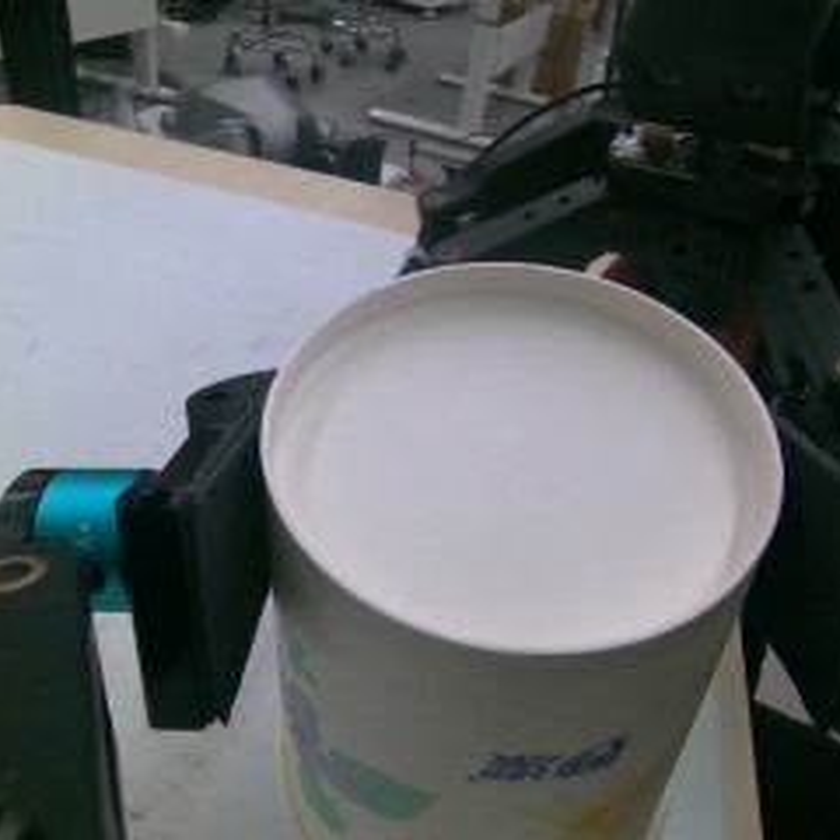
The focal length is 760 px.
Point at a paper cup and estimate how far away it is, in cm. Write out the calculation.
Position in the image: (523, 463)
Edge pixels: (276, 555), (762, 547)
Apparent size = sqrt((762 - 276)^2 + (555 - 547)^2) = 486 px
Physical size ≈ 4.9 cm
Distance = focal length * physical size / apparent size = 760 * 4.9 / 486 = 7.7 cm
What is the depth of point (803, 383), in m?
0.158
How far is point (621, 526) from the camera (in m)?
0.079
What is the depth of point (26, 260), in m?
0.400
